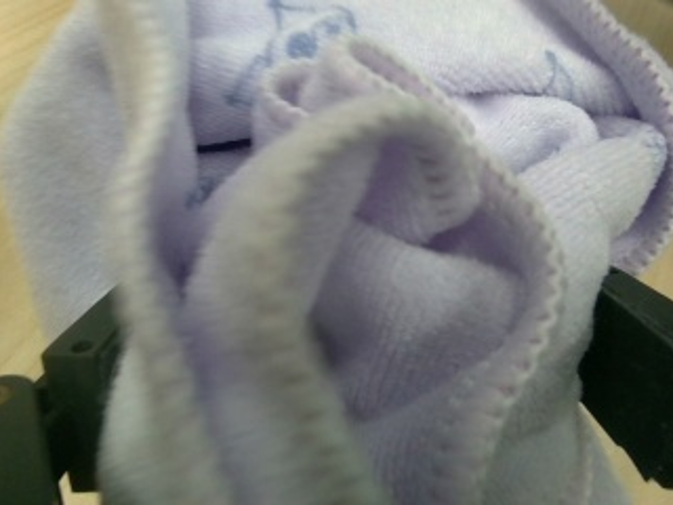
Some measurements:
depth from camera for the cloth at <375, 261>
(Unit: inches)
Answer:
It's about 2.5 in away.
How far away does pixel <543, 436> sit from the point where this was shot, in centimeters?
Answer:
Roughly 6.6 cm.
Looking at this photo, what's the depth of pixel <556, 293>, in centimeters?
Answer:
I'd estimate 6.7 cm.
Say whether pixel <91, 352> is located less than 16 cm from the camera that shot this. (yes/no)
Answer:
yes
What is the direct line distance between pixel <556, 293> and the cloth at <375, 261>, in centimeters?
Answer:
Roughly 2.7 cm in a straight line.
